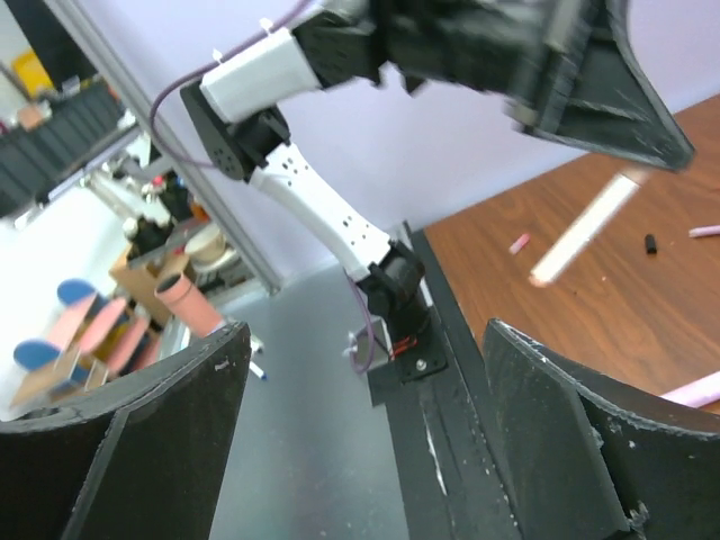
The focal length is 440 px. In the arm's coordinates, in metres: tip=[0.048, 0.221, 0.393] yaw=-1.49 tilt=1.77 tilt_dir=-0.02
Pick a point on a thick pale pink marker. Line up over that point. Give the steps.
Thick pale pink marker: at (701, 393)
Going straight down, the gripper lands: below the image
Error right in the image ≈ 0.194 m
Error up in the image ≈ 0.168 m
Image right, in the arm's axes = (cos(yaw), sin(yaw)) = (cos(-1.49), sin(-1.49)) = (0.081, -0.997)
Image up, in the arm's axes = (-sin(yaw), cos(yaw)) = (0.997, 0.081)
Move = error right × image right + error up × image up = 0.194 × (0.081, -0.997) + 0.168 × (0.997, 0.081) = (0.183, -0.180) m
Goal = tip + move = (0.048, 0.221) + (0.183, -0.180) = (0.231, 0.041) m
Length of the move = √(0.183² + (-0.180)²) = 0.257 m
Lined up before moving (within 0.02 m)? 0.257 ≥ 0.02, so no
